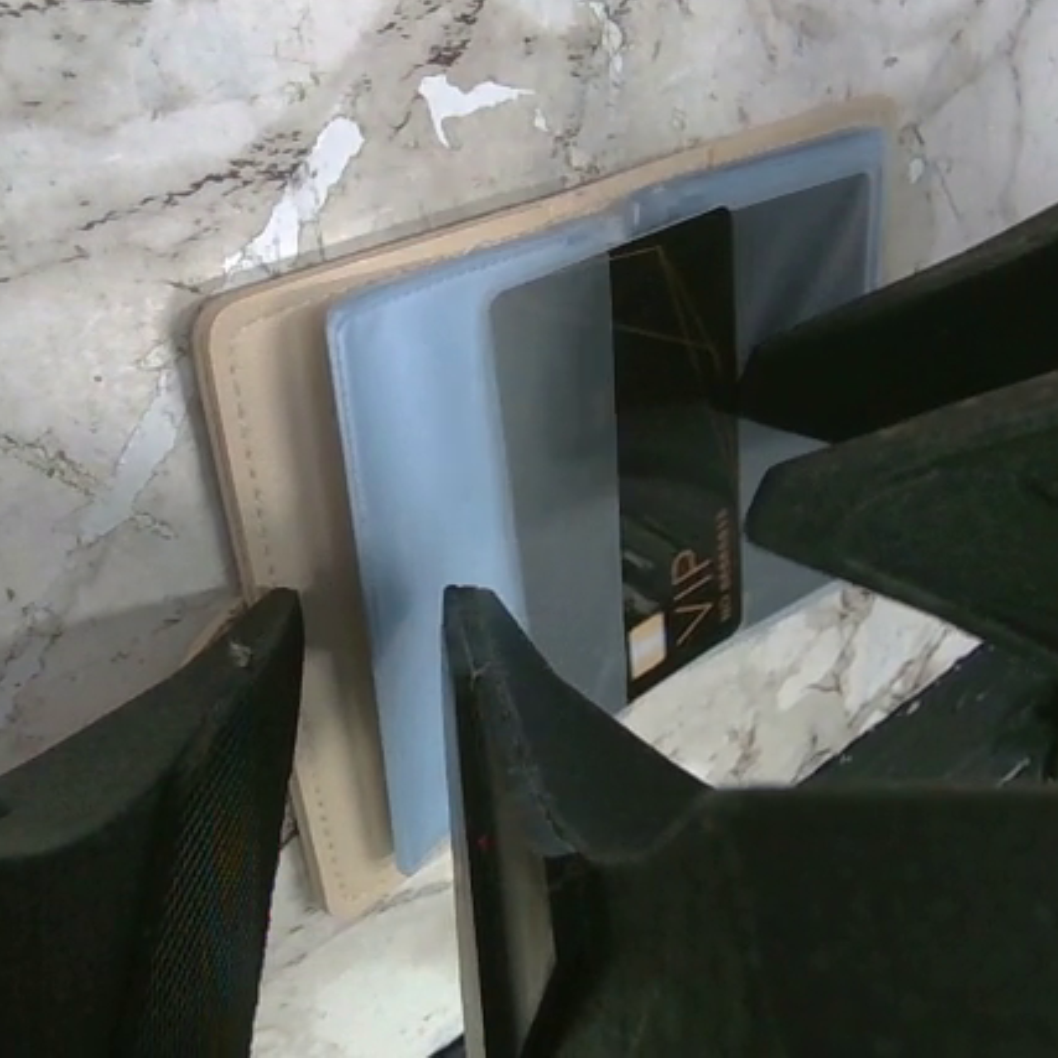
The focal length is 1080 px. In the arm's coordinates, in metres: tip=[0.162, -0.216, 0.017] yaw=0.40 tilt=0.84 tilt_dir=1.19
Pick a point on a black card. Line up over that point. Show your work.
Black card: at (670, 271)
Spot straight below the gripper: (330, 587)
Gap right in the image ≈ 0.066 m
Gap up in the image ≈ 0.041 m
Image right, in the arm's axes = (cos(yaw), sin(yaw)) = (cos(0.40), sin(0.40)) = (0.921, 0.389)
Image up, in the arm's axes = (-sin(yaw), cos(yaw)) = (-0.389, 0.921)
Move = gap right × image right + gap up × image up = 0.066 × (0.921, 0.389) + 0.041 × (-0.389, 0.921) = (0.045, 0.063) m
New position = tip + move = (0.162, -0.216) + (0.045, 0.063) = (0.207, -0.153) m
Length of the move = √(0.045² + 0.063²) = 0.077 m
Lined up before moving (within 0.02 m)? 0.077 ≥ 0.02, so no
